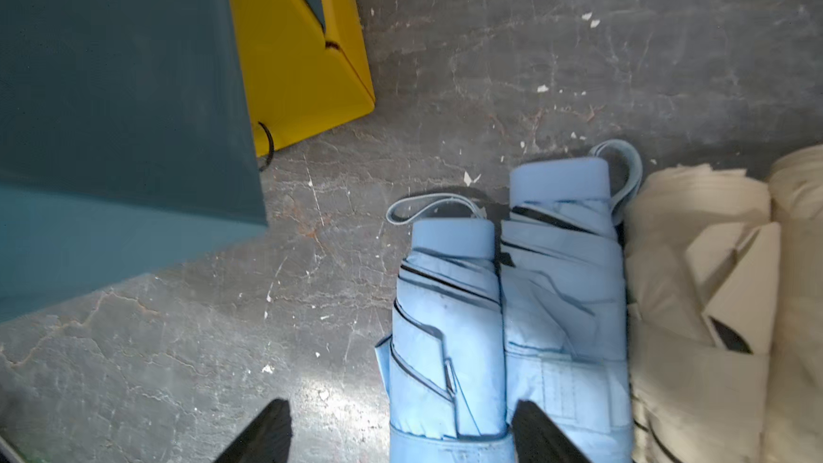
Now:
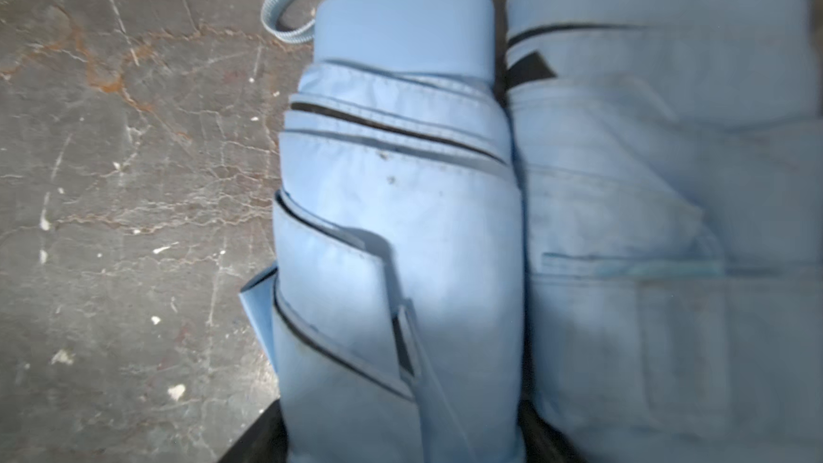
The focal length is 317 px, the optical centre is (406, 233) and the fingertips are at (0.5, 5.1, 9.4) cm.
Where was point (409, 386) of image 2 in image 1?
[450, 396]
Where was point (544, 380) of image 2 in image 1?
[508, 401]
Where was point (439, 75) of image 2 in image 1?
[468, 258]
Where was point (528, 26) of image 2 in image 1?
[506, 240]
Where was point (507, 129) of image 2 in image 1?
[497, 284]
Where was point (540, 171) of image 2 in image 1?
[508, 305]
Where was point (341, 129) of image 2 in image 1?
[425, 281]
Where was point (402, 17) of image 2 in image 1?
[453, 233]
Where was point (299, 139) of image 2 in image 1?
[407, 284]
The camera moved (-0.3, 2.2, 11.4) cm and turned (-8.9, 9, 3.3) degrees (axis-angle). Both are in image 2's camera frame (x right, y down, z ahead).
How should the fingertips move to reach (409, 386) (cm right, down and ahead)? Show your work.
Match in image 1: (450, 396)
Lens distortion: small, but non-square pixels can throw off triangulation
Depth ≈ 6.8 cm
Right of the camera ≈ 0.1 cm
Down from the camera ≈ 3.1 cm
From the fingertips = (right, down, depth) - fingertips = (0.1, 3.1, 6.8) - (0.5, 5.1, 9.4) = (-0.4, -2.0, -2.6) cm
Between the fingers? no
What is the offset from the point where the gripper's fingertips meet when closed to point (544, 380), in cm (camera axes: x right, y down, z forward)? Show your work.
Match in image 1: (508, 401)
Lens distortion: small
Without the rotation = (508, 401) rotated by (8.9, -9, -3.3) degrees = (458, 333)
Disparity in x = 458 - 544 = -86 px
Pixels from centre = 458 - 406 = 52 px
Depth = (focal length * move right - pixels from centre * move ahead) / disparity = (317 * (-0.3) - 52 * 11.4) / (-86) = (-95.1 - 592.8) / (-86) = -687.9 / (-86) = 8.0 cm
Right of the camera ≈ 3.5 cm
Down from the camera ≈ 3.5 cm
From the fingertips = (right, down, depth) - fingertips = (3.5, 3.5, 8.0) - (0.5, 5.1, 9.4) = (3.0, -1.6, -1.4) cm
Between the fingers? no
